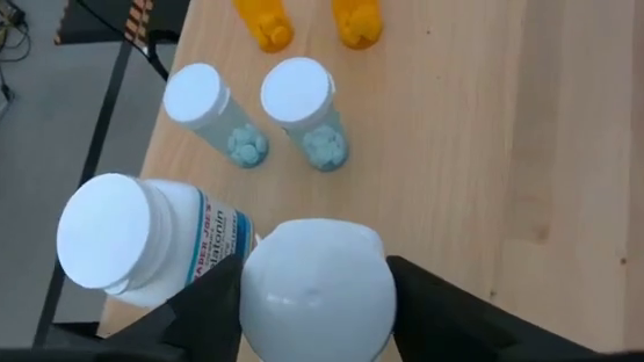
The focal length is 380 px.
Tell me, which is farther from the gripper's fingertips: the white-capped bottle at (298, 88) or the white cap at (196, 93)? The white cap
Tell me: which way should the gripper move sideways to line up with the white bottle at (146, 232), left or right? Left
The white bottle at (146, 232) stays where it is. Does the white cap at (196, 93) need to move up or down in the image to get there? Down
